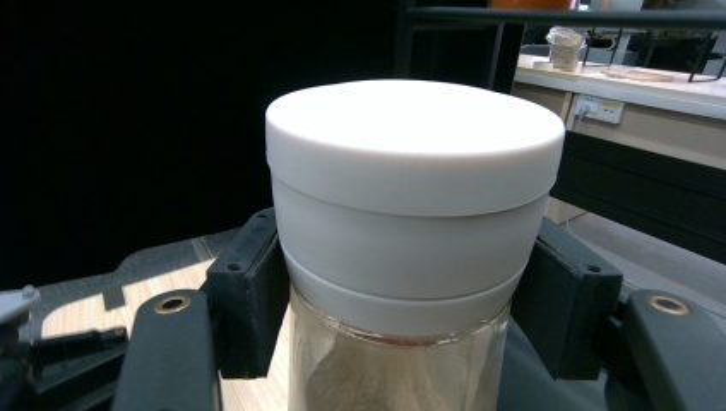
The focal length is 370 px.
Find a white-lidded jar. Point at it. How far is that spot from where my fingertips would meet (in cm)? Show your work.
Where the fingertips would meet: pixel (391, 234), depth: about 11.2 cm
White-lidded jar: pixel (415, 163), depth: about 5.1 cm
Forward = object depth - fingertip depth = 5.1 - 11.2 = -6.1 cm
Right of the fingertips: about -0.2 cm
Down from the fingertips: about -1.4 cm
Straight-line distance = sqrt(forward^2 + right^2 + down^2) = sqrt((-6.1)^2 + (-0.2)^2 + (-1.4)^2) = 6.3 cm
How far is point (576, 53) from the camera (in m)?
1.62
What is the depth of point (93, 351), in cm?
26.0
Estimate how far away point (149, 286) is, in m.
0.47
